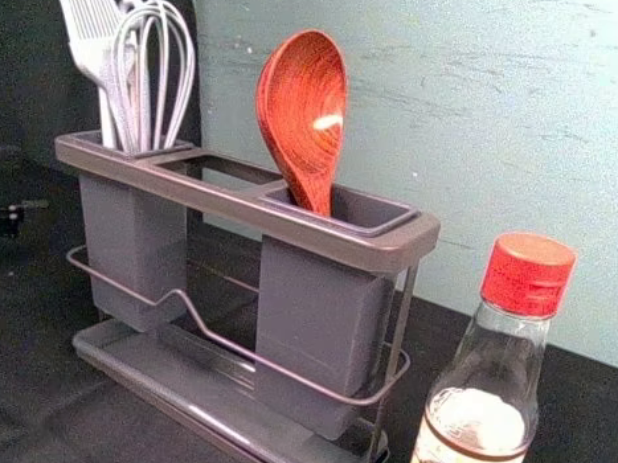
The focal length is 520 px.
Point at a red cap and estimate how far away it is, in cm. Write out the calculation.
Pixel: (529, 265)
Edge pixels: (490, 262), (564, 286)
Apparent size = √((564 - 490)² + (286 - 262)²) = 78 px
Actual size ≈ 2.7 cm
Depth = focal length × actual size / apparent size = 520 × 2.7 / 78 = 18.0 cm
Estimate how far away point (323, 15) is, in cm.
77.8
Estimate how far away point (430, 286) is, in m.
0.842
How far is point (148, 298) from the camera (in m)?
0.344
